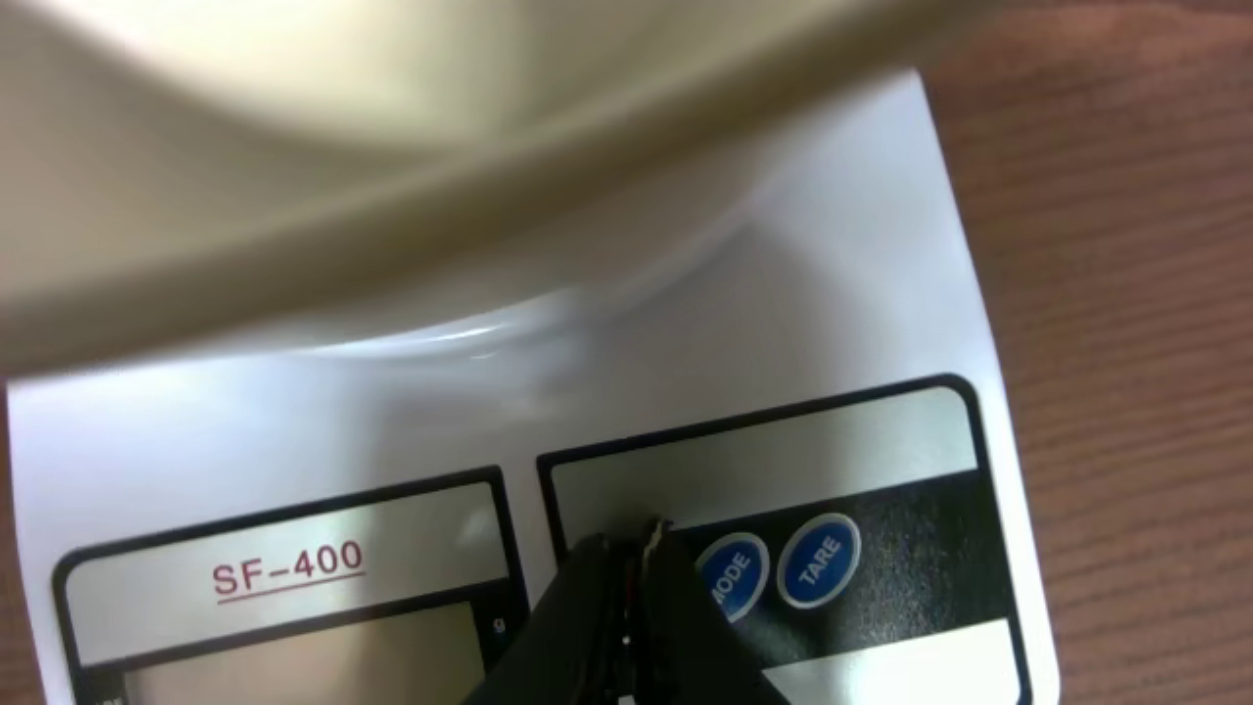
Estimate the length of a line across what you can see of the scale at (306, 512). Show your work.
Actual span ~ 14.9 cm
Opposite edges: (23, 569), (1000, 384)
Span in the image = sqrt((1000 - 23)**2 + (569 - 384)**2) = 994 px
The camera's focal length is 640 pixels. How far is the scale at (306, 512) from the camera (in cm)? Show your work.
Depth = focal length * actual span / span in the image = 640 * 14.9 / 994 = 9.6 cm
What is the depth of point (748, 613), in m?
0.10
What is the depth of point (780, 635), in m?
0.10
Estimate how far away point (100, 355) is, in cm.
9.8
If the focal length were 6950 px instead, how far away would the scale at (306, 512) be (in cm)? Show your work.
Depth = focal length * actual span / span in the image = 6950 * 14.9 / 994 = 104.2 cm
